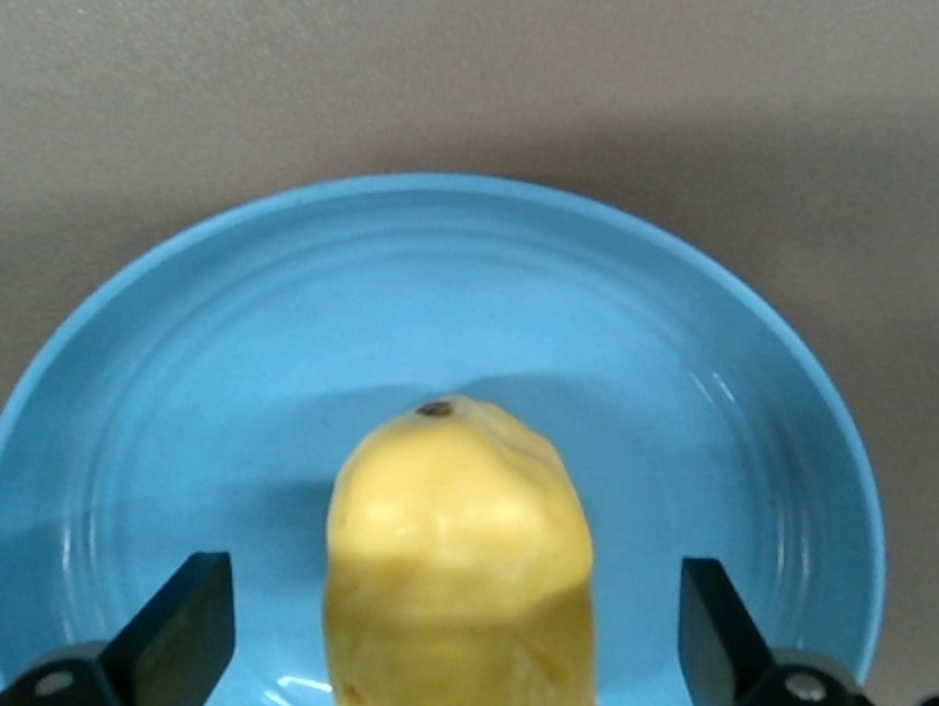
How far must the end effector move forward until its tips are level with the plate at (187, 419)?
6 millimetres
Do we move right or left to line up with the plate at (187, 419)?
Left
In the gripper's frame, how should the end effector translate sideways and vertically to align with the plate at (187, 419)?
Left 60 millimetres; up 32 millimetres
